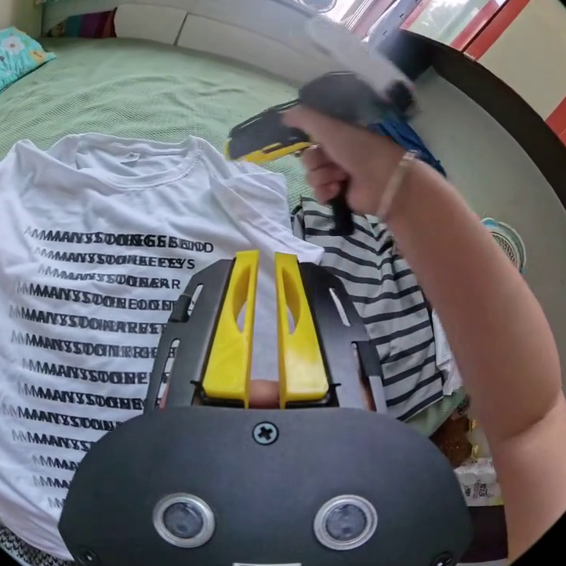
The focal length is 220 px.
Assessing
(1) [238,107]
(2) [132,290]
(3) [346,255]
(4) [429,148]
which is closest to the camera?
(2) [132,290]

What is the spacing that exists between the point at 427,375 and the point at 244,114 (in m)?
0.851

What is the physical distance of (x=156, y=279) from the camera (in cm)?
25.1

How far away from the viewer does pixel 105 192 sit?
237mm

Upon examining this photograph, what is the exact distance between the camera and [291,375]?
0.227ft

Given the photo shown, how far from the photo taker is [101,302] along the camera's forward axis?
0.658 feet

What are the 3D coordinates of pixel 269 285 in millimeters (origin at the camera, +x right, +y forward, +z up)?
(-20, 318, -4)

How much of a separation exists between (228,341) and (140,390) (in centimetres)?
20.1

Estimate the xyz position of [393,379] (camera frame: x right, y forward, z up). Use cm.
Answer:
(19.2, 33.6, -16.8)

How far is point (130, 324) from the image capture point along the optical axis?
21.6 centimetres

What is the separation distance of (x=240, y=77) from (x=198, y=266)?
3.363 ft

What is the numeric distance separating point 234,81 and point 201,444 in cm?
110.7

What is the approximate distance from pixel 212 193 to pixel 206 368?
34.1 cm

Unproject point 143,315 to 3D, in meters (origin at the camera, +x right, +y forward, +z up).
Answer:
(-0.164, 0.229, -0.041)

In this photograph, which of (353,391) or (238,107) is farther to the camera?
(238,107)

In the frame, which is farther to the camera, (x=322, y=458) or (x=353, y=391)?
(x=353, y=391)

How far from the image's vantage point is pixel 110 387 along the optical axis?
0.578ft

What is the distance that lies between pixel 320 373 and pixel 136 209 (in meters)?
0.321

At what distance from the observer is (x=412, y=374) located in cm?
35.4

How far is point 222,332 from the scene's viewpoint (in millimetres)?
80

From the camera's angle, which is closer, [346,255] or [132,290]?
[132,290]

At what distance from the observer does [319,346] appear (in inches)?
3.10

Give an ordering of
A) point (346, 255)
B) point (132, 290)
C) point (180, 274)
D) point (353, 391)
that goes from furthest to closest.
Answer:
point (346, 255)
point (180, 274)
point (132, 290)
point (353, 391)
